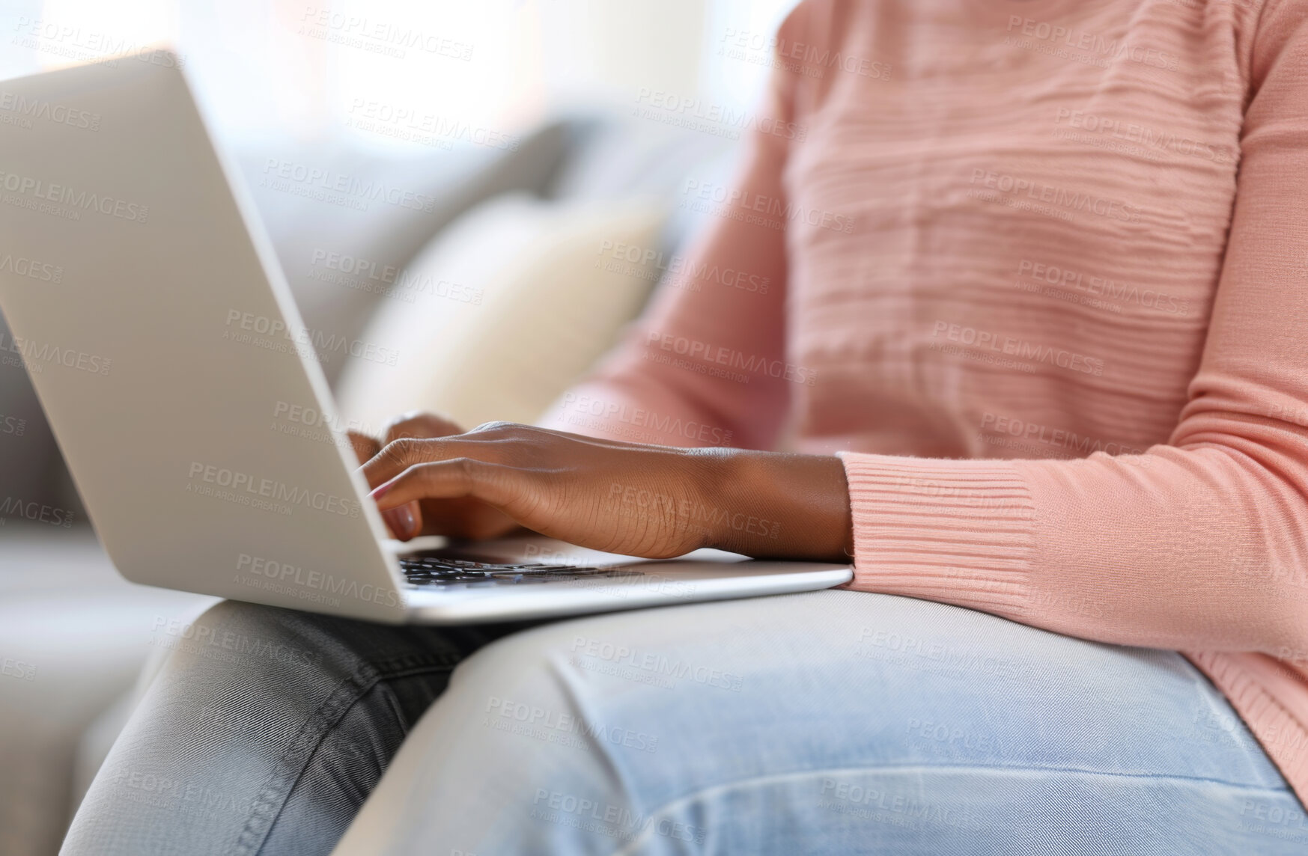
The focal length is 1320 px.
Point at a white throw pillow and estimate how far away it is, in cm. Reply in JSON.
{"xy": [505, 311], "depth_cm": 123.0}
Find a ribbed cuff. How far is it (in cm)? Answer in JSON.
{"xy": [940, 528], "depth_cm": 64.0}
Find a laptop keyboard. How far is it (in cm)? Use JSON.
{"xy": [496, 574], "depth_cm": 59.5}
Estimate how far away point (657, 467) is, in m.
0.643
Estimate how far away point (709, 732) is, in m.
0.539
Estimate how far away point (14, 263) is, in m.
0.594
